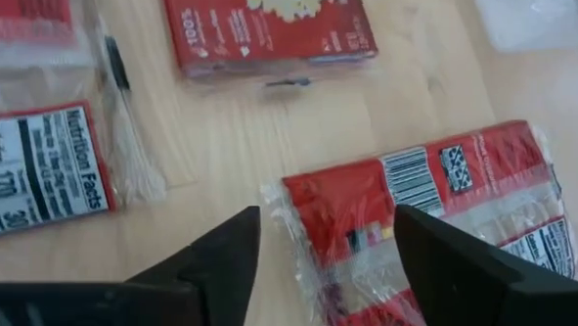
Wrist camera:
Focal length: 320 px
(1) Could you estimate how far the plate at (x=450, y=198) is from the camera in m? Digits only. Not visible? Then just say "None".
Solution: None
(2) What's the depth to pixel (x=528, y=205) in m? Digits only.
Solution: 0.172
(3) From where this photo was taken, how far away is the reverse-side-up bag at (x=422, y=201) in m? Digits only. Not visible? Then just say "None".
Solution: 0.150
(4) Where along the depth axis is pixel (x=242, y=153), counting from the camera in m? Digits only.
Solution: 0.141
